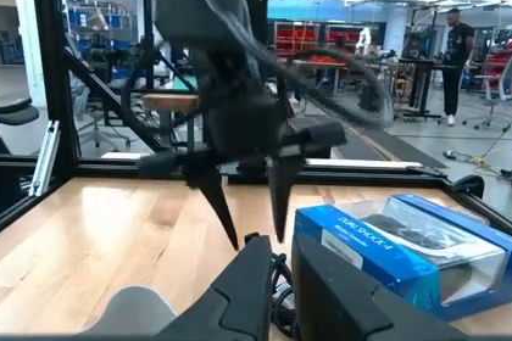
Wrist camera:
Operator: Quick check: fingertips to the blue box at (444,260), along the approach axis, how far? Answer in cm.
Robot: 23.8 centimeters
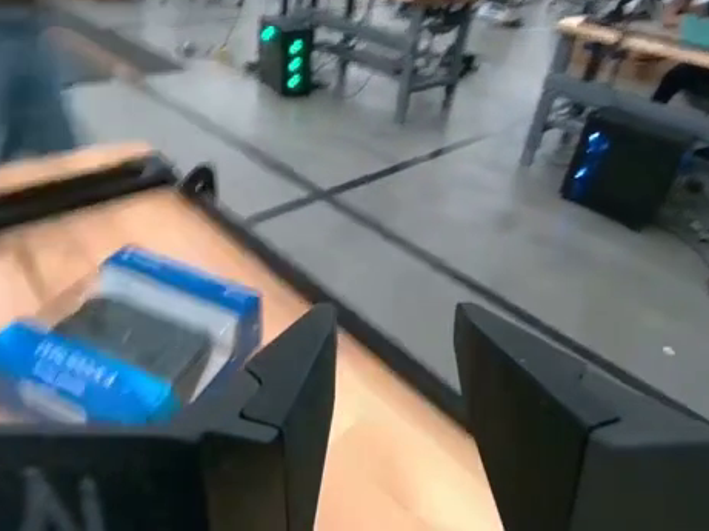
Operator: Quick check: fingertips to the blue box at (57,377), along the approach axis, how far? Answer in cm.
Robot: 23.9 centimeters
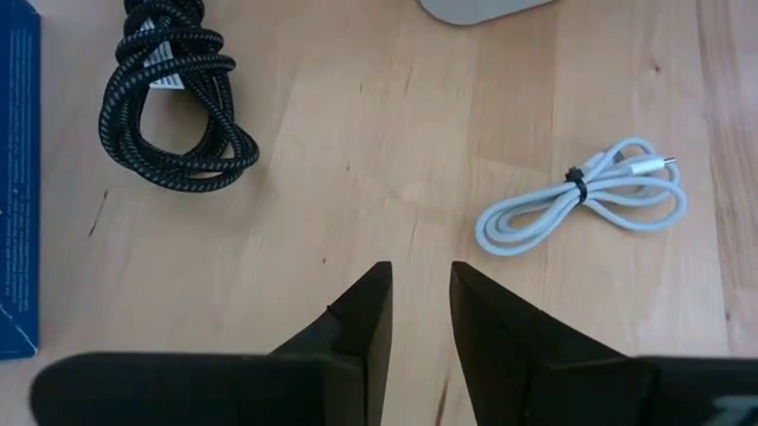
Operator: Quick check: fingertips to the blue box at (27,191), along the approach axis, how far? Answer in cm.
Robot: 5.6 centimeters
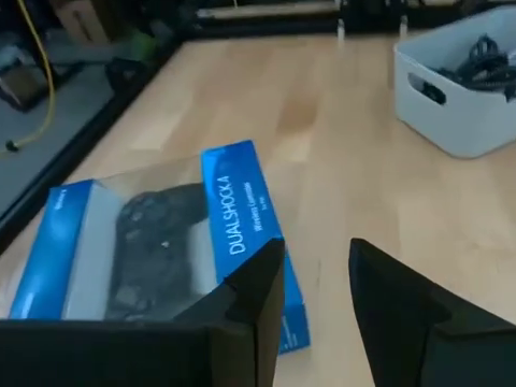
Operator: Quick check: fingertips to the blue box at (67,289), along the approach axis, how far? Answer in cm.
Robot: 9.2 centimeters
